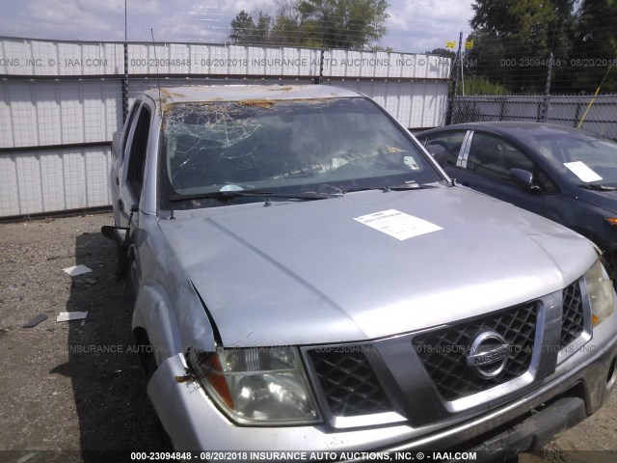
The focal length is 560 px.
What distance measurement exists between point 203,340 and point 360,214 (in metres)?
1.21

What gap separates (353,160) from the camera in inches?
137

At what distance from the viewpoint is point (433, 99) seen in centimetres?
1184

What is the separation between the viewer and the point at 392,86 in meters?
11.2

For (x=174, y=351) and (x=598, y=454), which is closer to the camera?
(x=174, y=351)

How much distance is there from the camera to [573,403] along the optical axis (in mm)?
2332

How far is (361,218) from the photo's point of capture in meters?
2.80

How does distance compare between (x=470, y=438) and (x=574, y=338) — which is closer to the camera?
(x=470, y=438)

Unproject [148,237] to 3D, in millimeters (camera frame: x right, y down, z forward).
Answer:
(-807, 32, 2832)

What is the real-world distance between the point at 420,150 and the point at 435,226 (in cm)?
122

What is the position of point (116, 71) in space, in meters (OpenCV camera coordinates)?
(-2.95, -2.45, 8.58)

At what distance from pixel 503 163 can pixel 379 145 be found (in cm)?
253

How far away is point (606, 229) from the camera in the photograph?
4.52 meters

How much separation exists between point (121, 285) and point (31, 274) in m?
1.28

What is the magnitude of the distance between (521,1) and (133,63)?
26.3m

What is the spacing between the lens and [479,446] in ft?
6.75

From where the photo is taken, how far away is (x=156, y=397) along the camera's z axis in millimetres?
2064

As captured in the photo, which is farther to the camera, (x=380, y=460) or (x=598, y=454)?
(x=598, y=454)

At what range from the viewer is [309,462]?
5.87ft

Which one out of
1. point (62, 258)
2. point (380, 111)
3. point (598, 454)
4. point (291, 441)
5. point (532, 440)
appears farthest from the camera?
point (62, 258)

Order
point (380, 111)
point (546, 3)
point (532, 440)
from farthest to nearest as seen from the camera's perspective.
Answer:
point (546, 3) > point (380, 111) > point (532, 440)

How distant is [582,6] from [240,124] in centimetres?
3077

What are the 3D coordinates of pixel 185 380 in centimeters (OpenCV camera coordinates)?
(-43, 52, 195)
